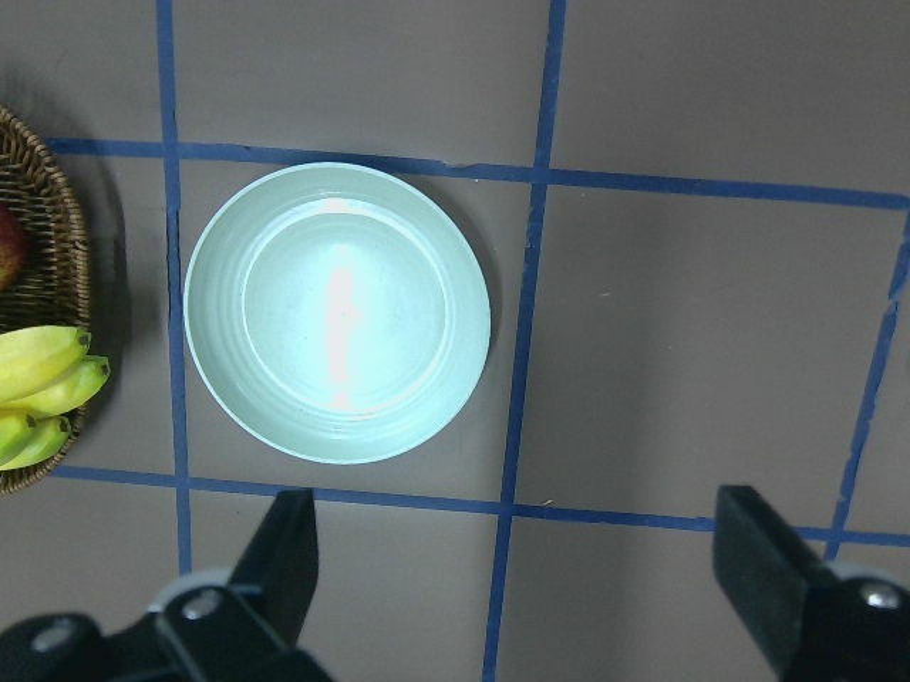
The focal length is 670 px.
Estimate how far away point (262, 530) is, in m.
0.125
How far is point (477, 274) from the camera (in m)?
0.413
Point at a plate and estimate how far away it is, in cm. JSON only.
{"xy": [336, 304], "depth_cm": 43.7}
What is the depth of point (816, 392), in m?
0.449
